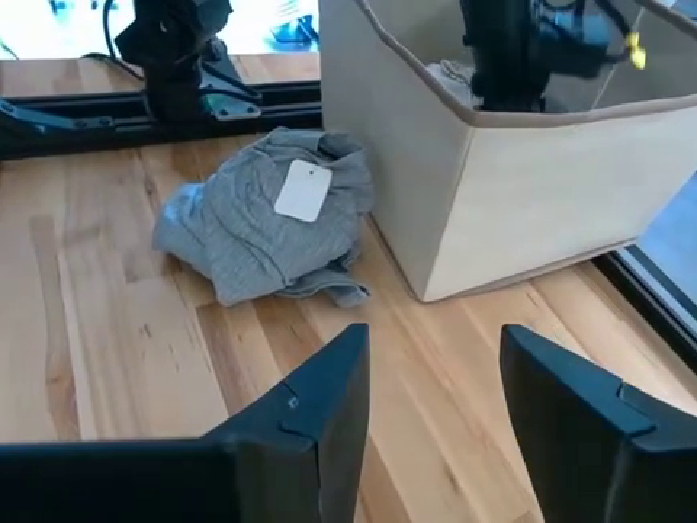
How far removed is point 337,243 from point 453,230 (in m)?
0.101

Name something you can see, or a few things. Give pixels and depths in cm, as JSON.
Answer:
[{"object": "grey garment", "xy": [269, 218], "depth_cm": 38.0}]

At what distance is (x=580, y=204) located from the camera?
0.376 metres

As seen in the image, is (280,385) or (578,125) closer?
(280,385)

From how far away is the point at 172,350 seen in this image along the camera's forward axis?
0.368 meters

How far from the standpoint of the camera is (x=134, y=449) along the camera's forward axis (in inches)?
1.46

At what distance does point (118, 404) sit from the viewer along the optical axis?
0.337m

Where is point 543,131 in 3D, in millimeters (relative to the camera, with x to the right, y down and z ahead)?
(125, -83, 289)

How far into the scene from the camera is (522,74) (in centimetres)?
36.6

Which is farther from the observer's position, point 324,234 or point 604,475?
point 324,234

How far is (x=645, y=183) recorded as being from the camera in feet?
1.276

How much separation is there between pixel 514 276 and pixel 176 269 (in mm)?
309

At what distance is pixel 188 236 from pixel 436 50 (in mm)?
362

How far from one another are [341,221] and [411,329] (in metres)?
0.111

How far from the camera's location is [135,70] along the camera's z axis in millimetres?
601

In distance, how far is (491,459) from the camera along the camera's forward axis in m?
0.340

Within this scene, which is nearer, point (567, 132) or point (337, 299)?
point (567, 132)

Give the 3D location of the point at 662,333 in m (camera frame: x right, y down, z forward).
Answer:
(0.315, 0.072, 0.437)
